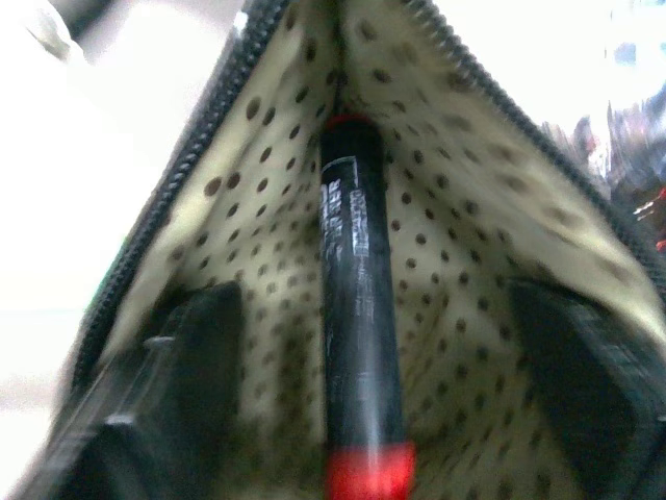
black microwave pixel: No black microwave in this image
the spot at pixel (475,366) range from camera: 11.3 centimeters
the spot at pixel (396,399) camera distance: 9.3 centimeters
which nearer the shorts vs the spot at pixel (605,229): No shorts in view
